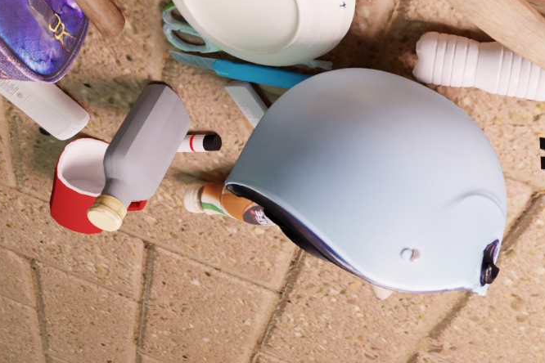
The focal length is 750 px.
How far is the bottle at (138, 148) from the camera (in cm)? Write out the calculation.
Endpoints: (173, 90), (99, 229)
Actual size ≈ 16.3 cm
Size in pixels = √((173 - 99)² + (229 - 90)²) = 157 px
Depth = focal length · actual size / size in pixels = 750 · 16.3 / 157 = 77.9 cm
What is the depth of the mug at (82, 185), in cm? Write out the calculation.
Endpoints: (83, 136), (77, 232)
Actual size ≈ 12.0 cm
Size in pixels = √((83 - 77)² + (232 - 136)²) = 96 px
Depth = focal length · actual size / size in pixels = 750 · 12.0 / 96 = 93.8 cm
